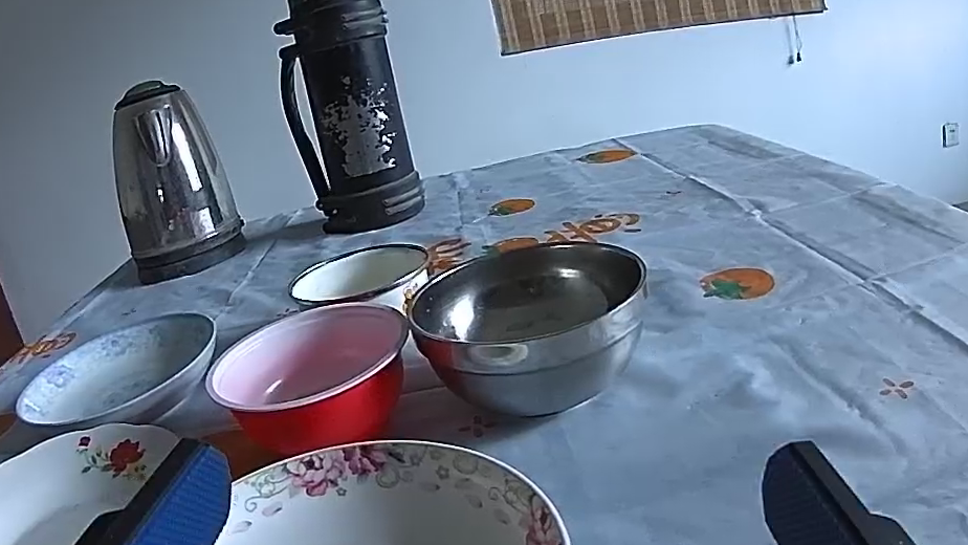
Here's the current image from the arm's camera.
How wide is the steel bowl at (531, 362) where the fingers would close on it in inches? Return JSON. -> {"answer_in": 4}
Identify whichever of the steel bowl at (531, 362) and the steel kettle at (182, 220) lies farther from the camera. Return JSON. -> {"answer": "steel kettle"}
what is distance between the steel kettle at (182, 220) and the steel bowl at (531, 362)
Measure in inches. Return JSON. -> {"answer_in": 25}
